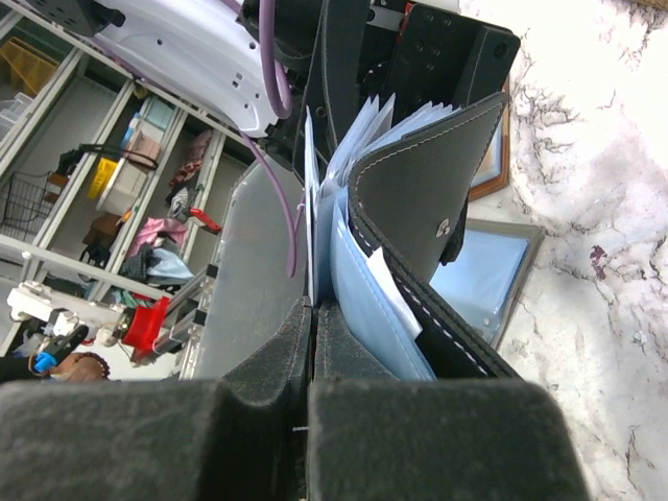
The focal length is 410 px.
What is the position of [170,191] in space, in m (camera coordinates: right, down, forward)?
(-1.148, -0.427, 2.807)

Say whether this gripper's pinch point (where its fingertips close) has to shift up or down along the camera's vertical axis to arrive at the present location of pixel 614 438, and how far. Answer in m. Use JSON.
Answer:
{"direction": "down", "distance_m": 0.082}

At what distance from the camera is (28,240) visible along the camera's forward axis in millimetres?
1979

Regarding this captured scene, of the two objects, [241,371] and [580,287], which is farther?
[580,287]

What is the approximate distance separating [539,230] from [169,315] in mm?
1001

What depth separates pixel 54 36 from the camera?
234.1 centimetres

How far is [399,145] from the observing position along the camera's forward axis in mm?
117

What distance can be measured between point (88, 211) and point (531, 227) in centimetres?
252.8

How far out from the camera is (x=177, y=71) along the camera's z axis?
451 mm

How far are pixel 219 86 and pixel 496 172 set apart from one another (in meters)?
0.32

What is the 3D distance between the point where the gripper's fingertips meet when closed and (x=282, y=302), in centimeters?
47.6

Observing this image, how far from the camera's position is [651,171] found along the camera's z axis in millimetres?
260

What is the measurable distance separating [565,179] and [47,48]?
9.573ft

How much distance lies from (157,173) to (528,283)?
2467 mm

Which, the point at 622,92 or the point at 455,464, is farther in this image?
the point at 622,92

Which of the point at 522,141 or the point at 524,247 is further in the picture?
the point at 522,141

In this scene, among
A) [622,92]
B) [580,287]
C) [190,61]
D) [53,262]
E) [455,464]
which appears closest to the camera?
[455,464]

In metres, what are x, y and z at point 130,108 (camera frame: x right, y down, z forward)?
(-1.318, -0.929, 2.588)

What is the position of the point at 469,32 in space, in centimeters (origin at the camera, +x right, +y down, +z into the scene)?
(6.8, -11.3, 20.8)

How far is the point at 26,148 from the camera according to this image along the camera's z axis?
6.937 ft

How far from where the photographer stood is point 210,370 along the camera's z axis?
744 millimetres

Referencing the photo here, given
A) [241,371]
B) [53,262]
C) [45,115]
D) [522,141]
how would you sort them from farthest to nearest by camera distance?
1. [45,115]
2. [53,262]
3. [522,141]
4. [241,371]

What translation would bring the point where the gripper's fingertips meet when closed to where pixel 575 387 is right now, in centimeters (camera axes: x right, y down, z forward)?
(15.1, 6.2, 9.8)

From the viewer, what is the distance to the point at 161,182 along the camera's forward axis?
2691 millimetres

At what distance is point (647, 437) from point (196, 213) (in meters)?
0.99

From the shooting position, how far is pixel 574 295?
0.881 ft

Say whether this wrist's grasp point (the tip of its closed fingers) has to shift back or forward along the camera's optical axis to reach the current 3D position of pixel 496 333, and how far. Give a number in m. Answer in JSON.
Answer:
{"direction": "forward", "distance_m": 0.151}
